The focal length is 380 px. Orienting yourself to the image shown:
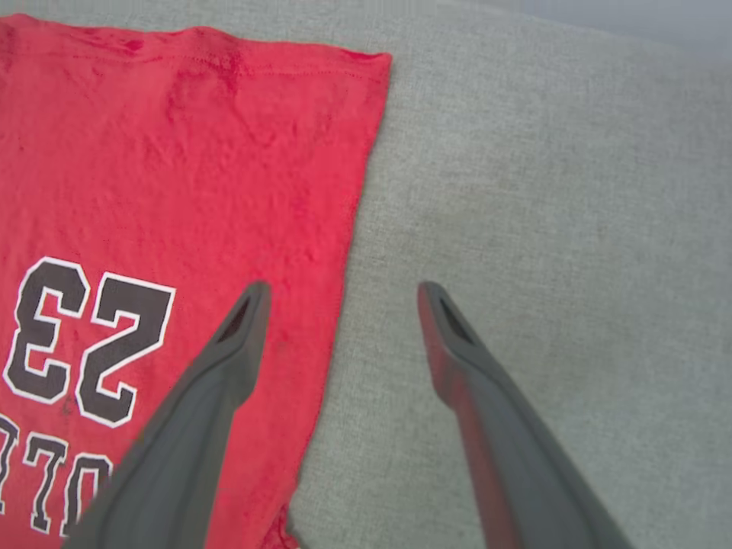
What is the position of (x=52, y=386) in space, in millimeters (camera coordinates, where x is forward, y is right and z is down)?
(193, -178, 64)

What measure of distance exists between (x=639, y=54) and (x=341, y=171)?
19.1 cm

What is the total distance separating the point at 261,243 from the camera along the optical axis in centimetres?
19.9

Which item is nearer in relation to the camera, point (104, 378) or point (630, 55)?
point (104, 378)

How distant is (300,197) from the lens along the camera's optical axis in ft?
0.66

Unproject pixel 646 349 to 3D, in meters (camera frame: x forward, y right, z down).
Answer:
(0.202, 0.147, 0.039)

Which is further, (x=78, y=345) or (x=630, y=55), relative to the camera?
(x=630, y=55)

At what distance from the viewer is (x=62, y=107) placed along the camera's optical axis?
20.5 cm

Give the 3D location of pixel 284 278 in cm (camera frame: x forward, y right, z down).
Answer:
(19.7, -4.5, 0.2)

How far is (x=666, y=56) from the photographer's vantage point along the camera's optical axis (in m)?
0.22

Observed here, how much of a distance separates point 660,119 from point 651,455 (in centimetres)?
18.5

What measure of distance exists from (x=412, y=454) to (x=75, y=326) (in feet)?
0.65

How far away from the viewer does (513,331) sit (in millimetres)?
200

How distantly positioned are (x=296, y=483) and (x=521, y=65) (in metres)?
0.27

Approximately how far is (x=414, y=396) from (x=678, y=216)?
0.17m

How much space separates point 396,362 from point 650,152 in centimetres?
18.3

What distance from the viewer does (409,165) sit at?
8.10 inches

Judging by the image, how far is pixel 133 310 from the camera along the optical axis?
19.6 centimetres

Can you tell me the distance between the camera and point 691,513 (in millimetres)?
200

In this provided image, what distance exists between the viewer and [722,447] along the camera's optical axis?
202 mm
